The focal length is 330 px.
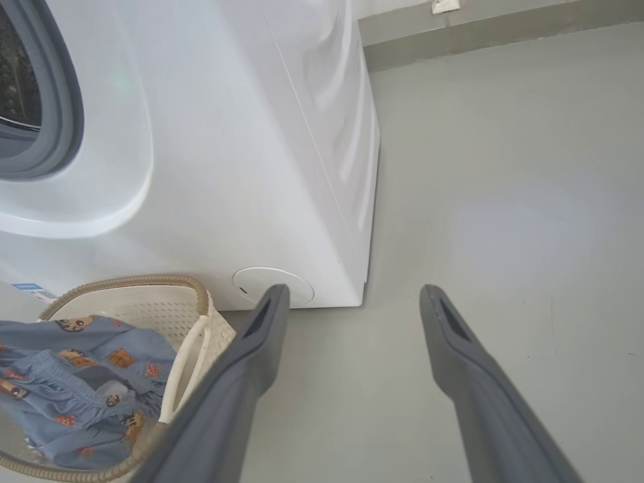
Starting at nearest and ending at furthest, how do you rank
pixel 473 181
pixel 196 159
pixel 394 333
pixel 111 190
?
pixel 196 159, pixel 111 190, pixel 394 333, pixel 473 181

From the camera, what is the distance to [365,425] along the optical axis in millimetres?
379

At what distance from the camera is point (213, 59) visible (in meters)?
0.213

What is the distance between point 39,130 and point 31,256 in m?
0.225

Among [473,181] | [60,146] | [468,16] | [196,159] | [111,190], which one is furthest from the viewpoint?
[468,16]

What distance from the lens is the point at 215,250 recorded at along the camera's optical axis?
393mm

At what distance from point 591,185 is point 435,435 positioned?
43.3cm

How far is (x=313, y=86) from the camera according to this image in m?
0.315

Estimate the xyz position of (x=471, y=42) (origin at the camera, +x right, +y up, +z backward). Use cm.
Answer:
(36.7, 49.0, -77.5)

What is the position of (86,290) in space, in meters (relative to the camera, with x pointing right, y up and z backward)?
(-0.333, -0.070, -0.482)

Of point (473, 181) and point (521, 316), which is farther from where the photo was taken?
point (473, 181)

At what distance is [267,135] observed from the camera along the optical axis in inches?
9.98

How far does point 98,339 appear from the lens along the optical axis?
1.405 ft

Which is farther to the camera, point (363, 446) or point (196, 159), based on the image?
point (363, 446)

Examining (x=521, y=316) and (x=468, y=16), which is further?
(x=468, y=16)

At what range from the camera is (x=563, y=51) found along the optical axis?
0.691 m

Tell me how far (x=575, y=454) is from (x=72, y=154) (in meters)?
0.566

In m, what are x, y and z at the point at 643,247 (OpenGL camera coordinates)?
(0.417, -0.008, -0.389)

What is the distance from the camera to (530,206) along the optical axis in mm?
485

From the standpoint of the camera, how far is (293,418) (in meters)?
0.413

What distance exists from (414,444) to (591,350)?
223 mm

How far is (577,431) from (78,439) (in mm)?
508

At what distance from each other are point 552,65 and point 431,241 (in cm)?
53.6
